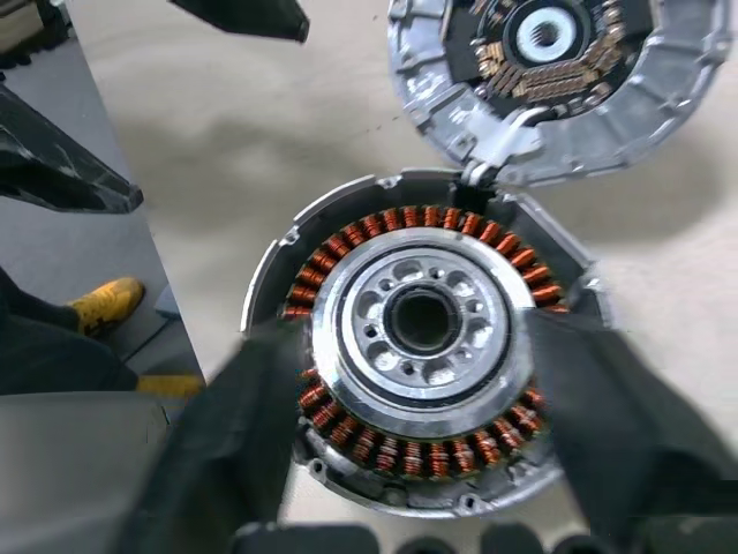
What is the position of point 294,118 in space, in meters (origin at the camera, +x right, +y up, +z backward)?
(-0.030, 0.070, -0.191)

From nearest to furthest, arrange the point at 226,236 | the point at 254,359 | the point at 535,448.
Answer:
the point at 254,359, the point at 535,448, the point at 226,236

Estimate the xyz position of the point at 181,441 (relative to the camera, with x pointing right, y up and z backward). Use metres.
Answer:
(-0.025, -0.022, -0.062)

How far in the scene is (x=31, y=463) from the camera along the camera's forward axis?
222 mm

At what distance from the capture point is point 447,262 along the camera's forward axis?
124mm

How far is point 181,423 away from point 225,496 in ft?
0.041

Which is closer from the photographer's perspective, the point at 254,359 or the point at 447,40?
the point at 254,359

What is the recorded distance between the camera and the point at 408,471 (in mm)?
107

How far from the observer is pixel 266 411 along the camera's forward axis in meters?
0.071

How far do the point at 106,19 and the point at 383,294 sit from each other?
0.233 meters

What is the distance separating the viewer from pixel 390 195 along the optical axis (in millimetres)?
135

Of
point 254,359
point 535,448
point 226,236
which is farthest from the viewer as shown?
point 226,236

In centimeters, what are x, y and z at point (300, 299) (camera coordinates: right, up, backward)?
(-1.8, -0.5, -12.7)

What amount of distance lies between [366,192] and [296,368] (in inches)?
2.32

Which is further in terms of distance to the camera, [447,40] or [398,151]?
[398,151]

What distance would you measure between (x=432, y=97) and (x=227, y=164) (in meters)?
0.092

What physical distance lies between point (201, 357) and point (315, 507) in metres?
0.058

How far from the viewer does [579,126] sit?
4.93 inches

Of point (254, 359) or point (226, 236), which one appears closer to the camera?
point (254, 359)

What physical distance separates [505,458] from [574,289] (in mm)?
47

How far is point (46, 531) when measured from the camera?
21.4 cm

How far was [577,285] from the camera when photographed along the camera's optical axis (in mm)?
119

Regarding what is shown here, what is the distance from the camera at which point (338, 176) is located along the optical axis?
6.88 inches
